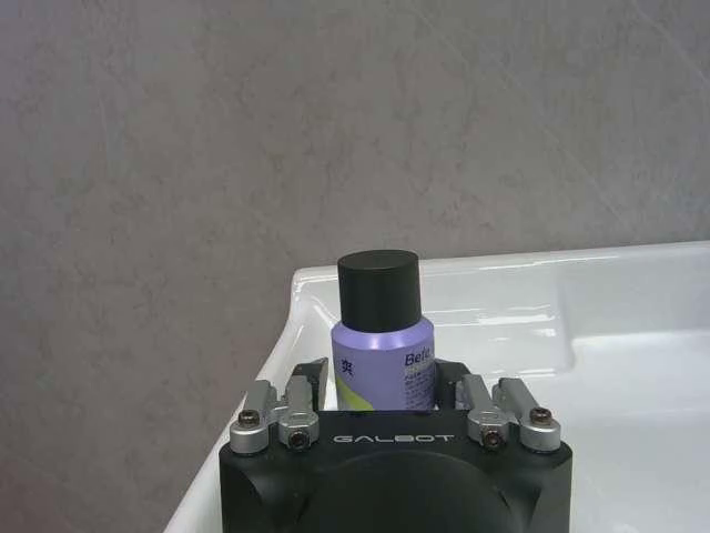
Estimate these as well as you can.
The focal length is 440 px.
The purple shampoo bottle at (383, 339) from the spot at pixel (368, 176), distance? about 21.5 centimetres
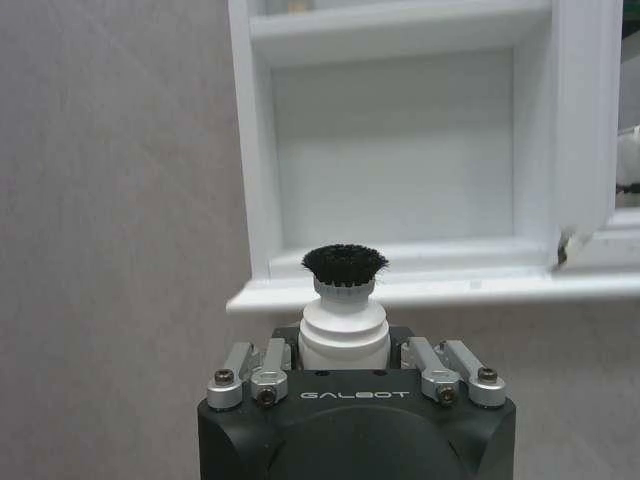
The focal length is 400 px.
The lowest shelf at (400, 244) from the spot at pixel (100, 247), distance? about 39.0 centimetres
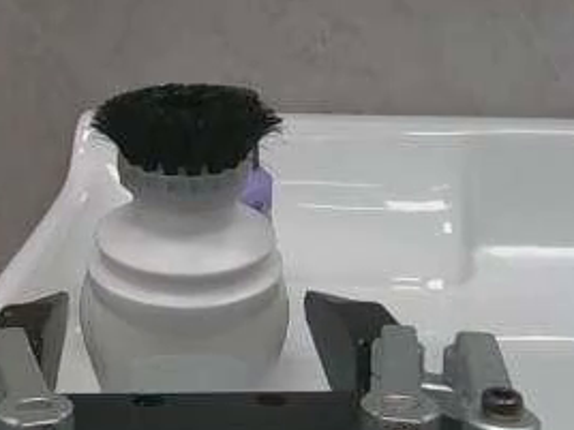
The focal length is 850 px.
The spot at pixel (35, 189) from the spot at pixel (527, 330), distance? about 28.8 centimetres
